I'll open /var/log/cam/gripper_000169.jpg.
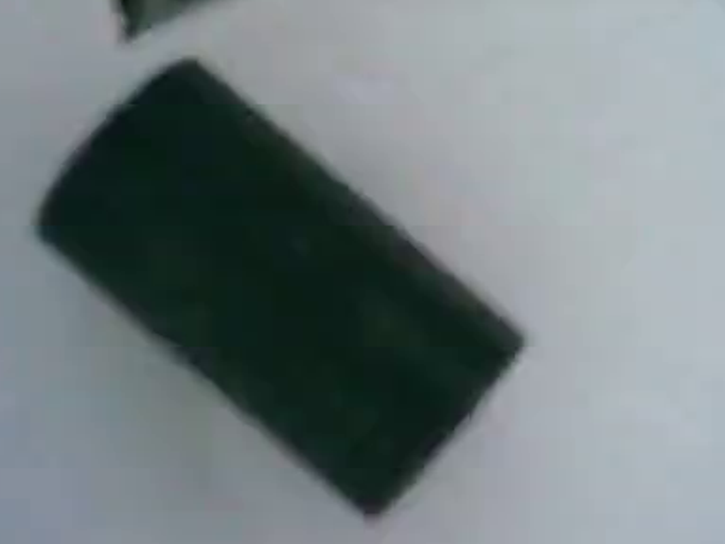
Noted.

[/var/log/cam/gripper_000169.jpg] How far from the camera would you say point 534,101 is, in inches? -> 6.5 in
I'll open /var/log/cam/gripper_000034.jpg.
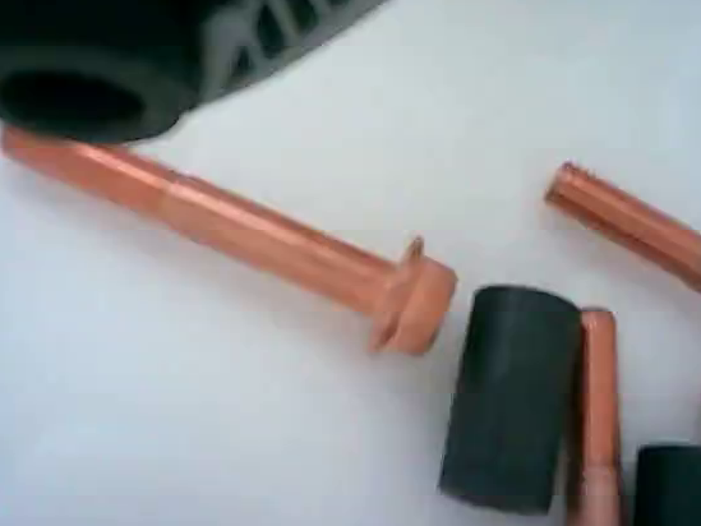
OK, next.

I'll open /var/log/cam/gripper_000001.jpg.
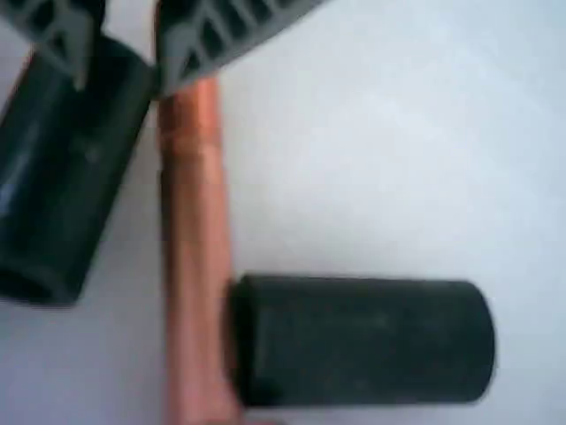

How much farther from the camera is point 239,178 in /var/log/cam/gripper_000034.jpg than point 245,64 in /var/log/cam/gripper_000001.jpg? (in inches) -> 3.2 in
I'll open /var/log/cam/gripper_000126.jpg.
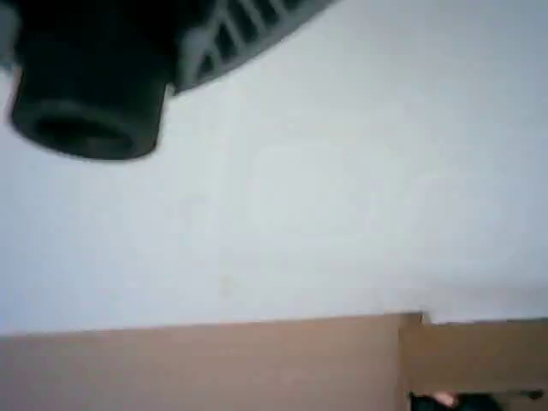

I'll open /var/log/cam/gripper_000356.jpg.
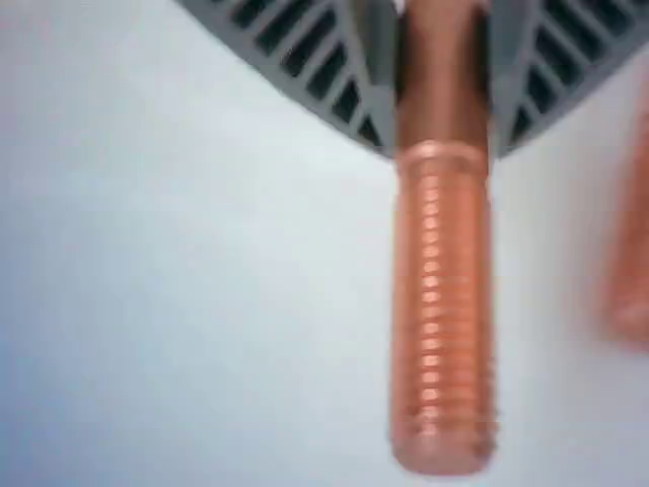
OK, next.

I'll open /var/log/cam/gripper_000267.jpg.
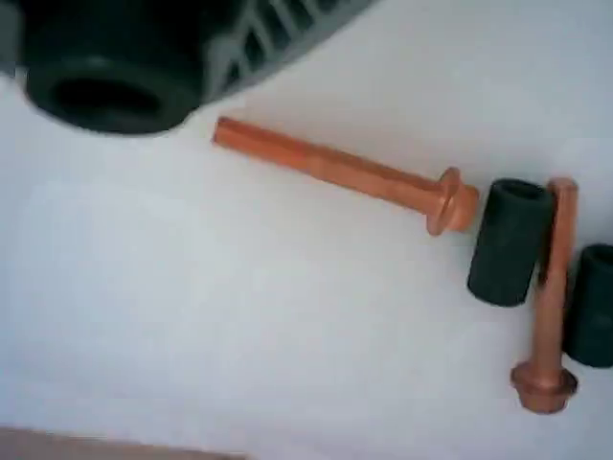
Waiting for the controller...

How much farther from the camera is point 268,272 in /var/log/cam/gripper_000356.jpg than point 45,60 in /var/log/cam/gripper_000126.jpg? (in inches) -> 4.0 in
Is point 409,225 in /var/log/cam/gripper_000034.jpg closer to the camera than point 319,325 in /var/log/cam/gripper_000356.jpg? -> no
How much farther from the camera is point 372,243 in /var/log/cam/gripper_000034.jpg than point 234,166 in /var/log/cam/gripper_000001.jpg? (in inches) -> 3.0 in
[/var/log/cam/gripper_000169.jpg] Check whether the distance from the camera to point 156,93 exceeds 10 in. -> no
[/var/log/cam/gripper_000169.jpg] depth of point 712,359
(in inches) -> 6.7 in
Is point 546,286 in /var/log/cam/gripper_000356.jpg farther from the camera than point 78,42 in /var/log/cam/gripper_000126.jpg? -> yes
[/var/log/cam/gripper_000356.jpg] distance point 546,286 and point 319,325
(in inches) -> 3.3 in
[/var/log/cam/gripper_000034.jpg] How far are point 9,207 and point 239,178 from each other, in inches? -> 3.2 in
